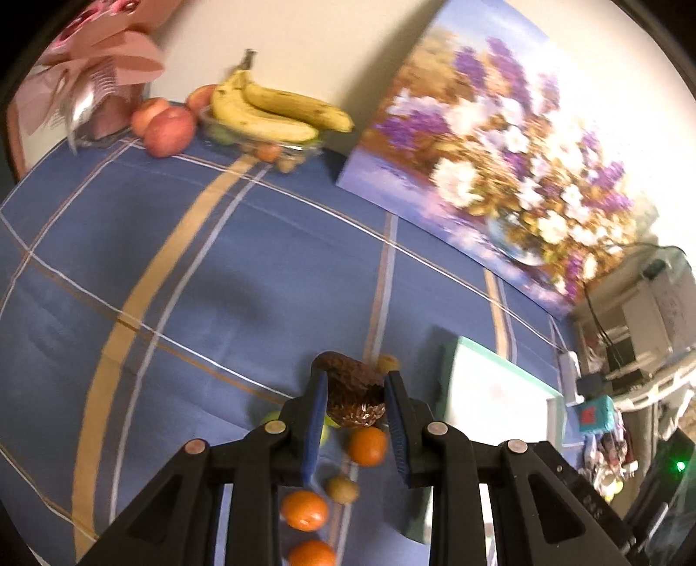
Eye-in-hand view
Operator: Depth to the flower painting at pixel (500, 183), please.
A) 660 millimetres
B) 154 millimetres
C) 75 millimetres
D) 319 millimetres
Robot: D) 319 millimetres
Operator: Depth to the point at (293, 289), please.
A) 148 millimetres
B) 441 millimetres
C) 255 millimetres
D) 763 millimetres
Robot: C) 255 millimetres
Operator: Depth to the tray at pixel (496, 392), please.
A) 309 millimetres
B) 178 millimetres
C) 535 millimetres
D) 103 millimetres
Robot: A) 309 millimetres
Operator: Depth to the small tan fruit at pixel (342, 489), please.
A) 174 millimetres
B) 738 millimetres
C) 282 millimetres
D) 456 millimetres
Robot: A) 174 millimetres
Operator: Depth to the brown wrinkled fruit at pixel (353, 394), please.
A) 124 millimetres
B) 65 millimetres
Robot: A) 124 millimetres
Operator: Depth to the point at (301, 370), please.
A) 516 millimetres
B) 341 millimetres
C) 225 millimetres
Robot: C) 225 millimetres
